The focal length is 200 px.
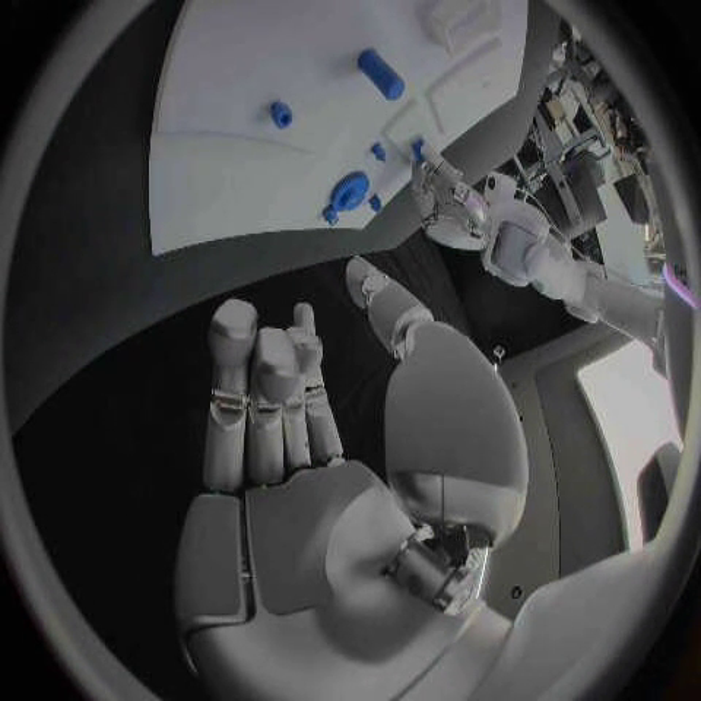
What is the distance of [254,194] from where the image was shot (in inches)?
6.44

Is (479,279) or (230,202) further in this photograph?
(479,279)

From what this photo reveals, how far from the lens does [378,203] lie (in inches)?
11.96

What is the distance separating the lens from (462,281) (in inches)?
94.21

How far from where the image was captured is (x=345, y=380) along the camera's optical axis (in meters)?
0.79

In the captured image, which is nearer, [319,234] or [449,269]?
[319,234]

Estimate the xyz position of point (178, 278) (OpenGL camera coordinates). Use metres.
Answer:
(-0.206, 0.071, -0.185)

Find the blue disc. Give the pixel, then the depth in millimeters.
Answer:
[349, 192], 234 millimeters

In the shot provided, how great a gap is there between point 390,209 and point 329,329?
0.45 metres

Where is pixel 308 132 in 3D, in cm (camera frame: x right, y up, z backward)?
(-3.1, 14.8, -12.5)

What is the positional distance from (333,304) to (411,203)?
453 mm

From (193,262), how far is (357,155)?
22.3 cm

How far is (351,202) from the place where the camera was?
24.6cm

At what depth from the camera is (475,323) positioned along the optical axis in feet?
8.25

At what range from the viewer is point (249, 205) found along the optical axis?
170 millimetres

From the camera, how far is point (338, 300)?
829 millimetres

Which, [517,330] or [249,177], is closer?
[249,177]

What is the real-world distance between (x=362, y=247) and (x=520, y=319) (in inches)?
114.45
